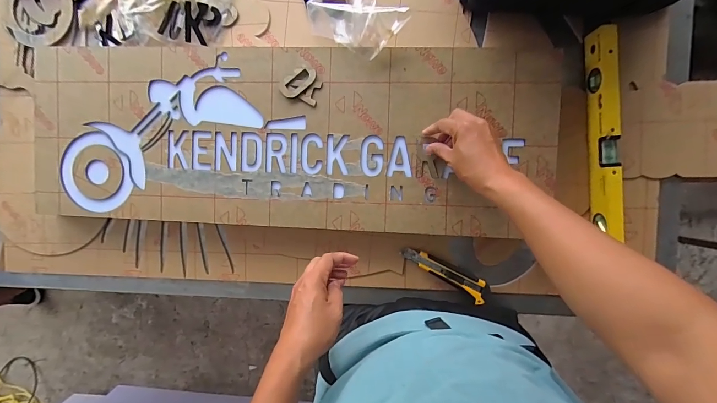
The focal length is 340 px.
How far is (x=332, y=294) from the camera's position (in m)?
0.438

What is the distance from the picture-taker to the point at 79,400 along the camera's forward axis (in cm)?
143.1

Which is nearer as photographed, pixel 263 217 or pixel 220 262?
pixel 263 217

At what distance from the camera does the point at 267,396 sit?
0.355 m

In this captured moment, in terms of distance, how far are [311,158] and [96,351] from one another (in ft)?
5.183

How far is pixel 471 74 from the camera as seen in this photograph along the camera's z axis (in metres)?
0.552

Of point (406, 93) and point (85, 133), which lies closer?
point (406, 93)

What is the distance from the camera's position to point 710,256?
1.272 meters

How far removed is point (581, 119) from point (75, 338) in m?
2.009

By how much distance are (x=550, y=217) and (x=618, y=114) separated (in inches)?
11.09

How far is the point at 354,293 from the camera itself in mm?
628

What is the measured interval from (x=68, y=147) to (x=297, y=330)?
1.876 feet

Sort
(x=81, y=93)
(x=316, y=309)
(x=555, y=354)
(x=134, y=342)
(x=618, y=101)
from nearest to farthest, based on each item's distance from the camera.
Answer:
(x=316, y=309) < (x=618, y=101) < (x=81, y=93) < (x=555, y=354) < (x=134, y=342)

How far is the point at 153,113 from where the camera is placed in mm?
610

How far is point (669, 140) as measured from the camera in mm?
560

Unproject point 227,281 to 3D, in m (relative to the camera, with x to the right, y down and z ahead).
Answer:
(-0.251, 0.153, 0.658)

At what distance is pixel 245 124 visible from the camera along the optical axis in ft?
1.933

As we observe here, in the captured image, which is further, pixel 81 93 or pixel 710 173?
pixel 81 93

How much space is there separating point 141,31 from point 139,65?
0.080 metres

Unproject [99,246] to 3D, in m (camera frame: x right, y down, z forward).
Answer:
(-0.507, 0.088, 0.672)

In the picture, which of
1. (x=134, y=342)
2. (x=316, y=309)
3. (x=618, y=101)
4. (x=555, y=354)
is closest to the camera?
(x=316, y=309)

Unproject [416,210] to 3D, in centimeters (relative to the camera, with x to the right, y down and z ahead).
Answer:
(9.5, 1.4, 56.6)

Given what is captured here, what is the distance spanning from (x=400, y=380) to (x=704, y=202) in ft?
5.016
